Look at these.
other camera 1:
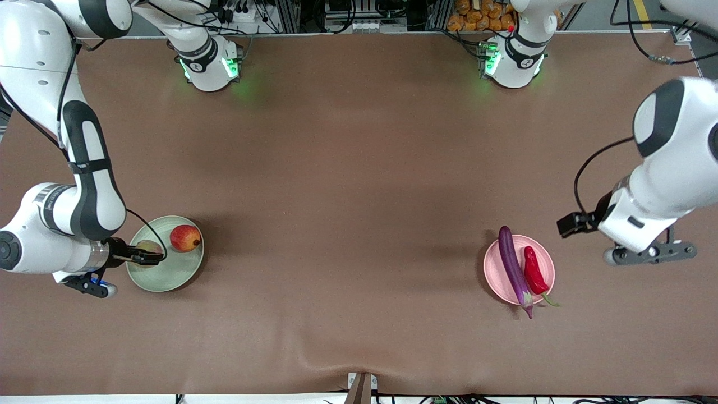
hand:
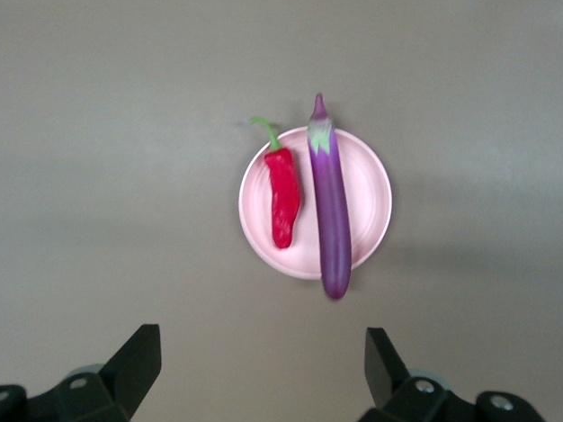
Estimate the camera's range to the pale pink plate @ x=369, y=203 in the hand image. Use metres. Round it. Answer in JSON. {"estimate_m": 0.46}
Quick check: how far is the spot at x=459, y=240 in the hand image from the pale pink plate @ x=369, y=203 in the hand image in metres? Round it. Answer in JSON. {"estimate_m": 0.13}
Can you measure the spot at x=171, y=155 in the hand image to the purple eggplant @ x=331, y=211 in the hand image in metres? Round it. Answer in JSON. {"estimate_m": 0.24}
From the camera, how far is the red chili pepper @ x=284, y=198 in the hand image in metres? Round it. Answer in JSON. {"estimate_m": 0.44}
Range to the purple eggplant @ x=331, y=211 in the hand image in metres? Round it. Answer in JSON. {"estimate_m": 0.42}
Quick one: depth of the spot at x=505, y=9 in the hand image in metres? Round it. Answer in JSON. {"estimate_m": 0.43}
